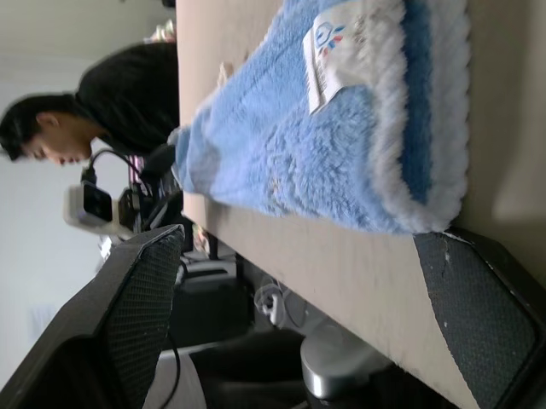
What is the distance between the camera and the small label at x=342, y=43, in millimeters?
84

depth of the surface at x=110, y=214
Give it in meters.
0.370

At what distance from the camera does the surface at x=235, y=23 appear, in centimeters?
29.3

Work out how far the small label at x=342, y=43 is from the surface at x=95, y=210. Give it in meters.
0.341

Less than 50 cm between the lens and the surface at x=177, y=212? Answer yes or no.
Yes.

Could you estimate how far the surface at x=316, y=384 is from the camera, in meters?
0.376

